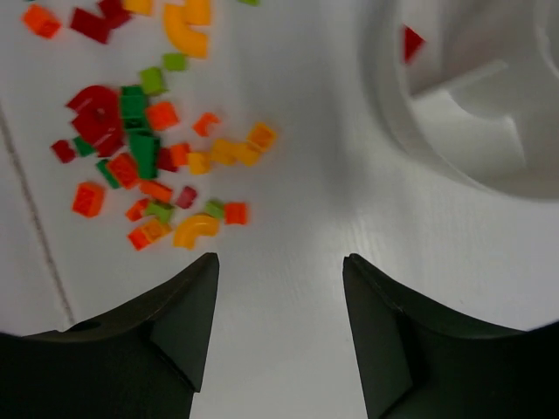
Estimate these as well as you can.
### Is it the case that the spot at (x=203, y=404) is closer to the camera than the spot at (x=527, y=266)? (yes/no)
no

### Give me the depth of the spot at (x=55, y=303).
roughly 29.5cm

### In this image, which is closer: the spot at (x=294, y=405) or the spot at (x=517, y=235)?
the spot at (x=517, y=235)

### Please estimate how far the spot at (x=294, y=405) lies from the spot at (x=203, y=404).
roughly 8.2cm

